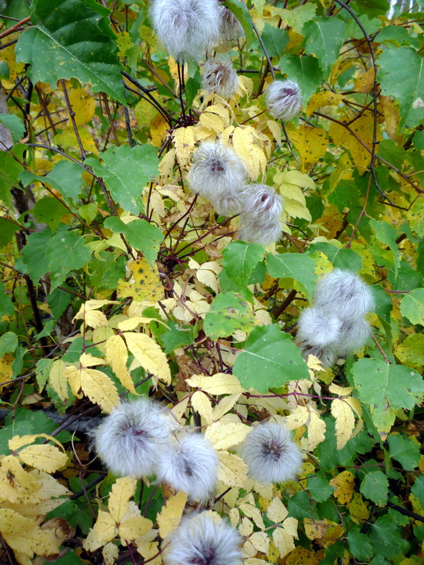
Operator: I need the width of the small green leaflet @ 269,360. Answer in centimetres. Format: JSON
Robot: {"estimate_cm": 4.2}
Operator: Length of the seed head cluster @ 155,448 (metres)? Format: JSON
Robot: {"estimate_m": 0.080}
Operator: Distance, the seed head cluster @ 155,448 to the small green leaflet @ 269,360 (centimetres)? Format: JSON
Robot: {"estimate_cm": 9.2}
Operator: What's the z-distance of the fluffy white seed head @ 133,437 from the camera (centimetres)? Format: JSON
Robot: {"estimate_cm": 28.1}
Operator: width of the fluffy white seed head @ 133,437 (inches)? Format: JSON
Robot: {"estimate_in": 2.1}
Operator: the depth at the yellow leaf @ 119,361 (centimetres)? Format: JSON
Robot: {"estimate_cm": 27.4}
